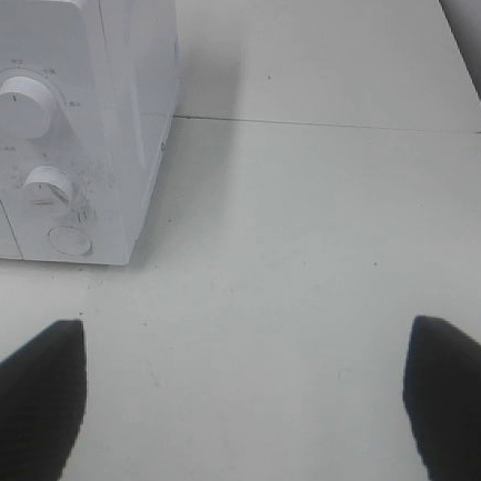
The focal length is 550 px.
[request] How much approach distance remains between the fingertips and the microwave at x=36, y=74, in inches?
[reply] The along-axis distance from the fingertips to the microwave at x=36, y=74 works out to 10.3in.
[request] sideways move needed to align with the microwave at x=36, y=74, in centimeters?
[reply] The TCP must translate sideways to align with the microwave at x=36, y=74, by 12.7cm left.
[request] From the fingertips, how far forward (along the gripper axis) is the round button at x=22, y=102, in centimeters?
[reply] The fingertips would come level with the round button at x=22, y=102 after a forward move of 25.2cm.
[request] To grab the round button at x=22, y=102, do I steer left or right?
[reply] Compared with the jaws, the round button at x=22, y=102 is off to the left.
